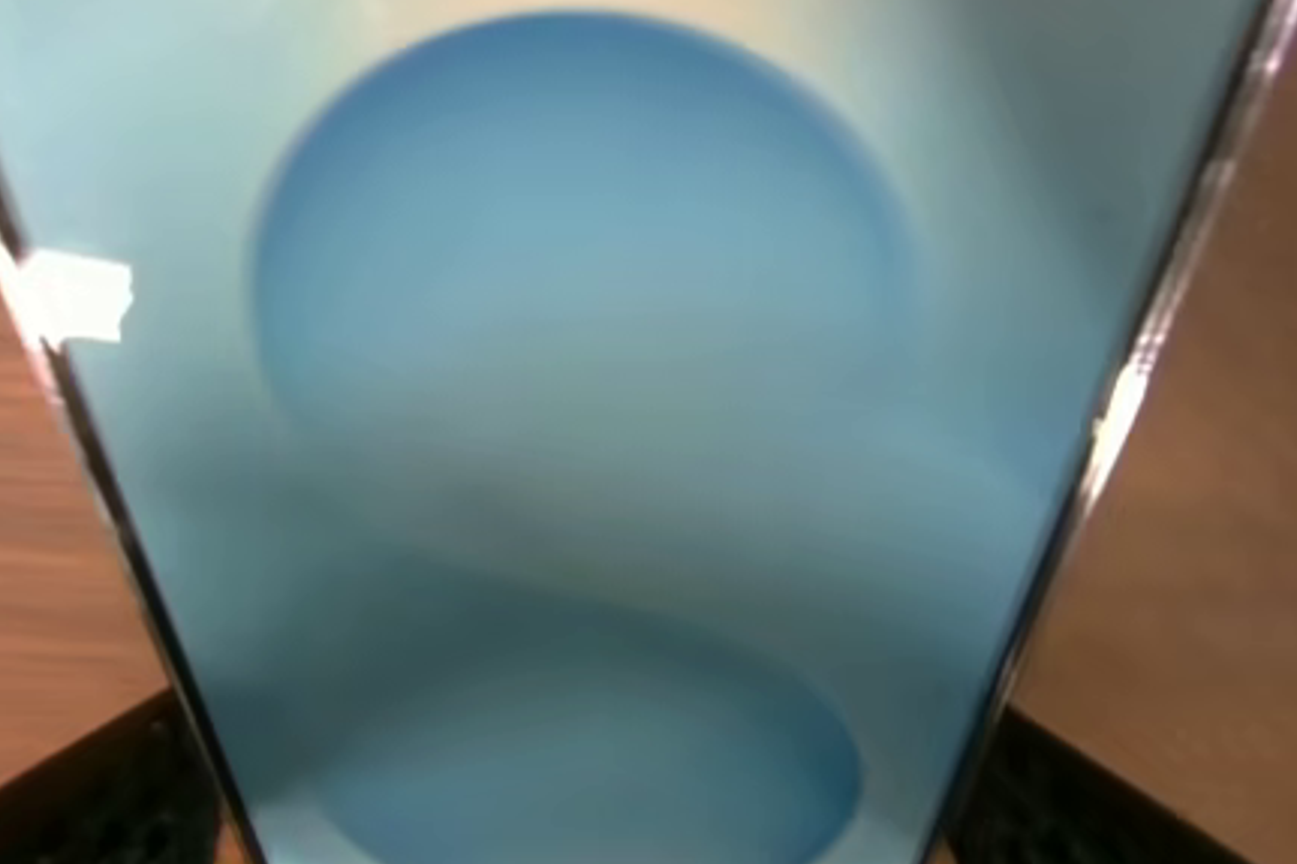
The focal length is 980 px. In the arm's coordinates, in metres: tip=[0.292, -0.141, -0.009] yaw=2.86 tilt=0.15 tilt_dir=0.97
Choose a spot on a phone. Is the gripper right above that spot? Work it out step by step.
Phone: pixel (588, 206)
Going straight down, the gripper lands at: (590, 746)
Error right in the image ≈ 0.000 m
Error up in the image ≈ 0.056 m
Image right, in the arm's axes = (cos(yaw), sin(yaw)) = (cos(2.86), sin(2.86)) = (-0.961, 0.278)
Image up, in the arm's axes = (-sin(yaw), cos(yaw)) = (-0.278, -0.961)
Move = error right · image right + error up · image up = 0.000 · (-0.961, 0.278) + 0.056 · (-0.278, -0.961) = (-0.016, -0.054) m
Target = tip + move = (0.292, -0.141) + (-0.016, -0.054) = (0.276, -0.195) m
Length of the move = √((-0.016)² + (-0.054)²) = 0.056 m
Lined up (within 0.02 m)? 0.056 ≥ 0.02, so no
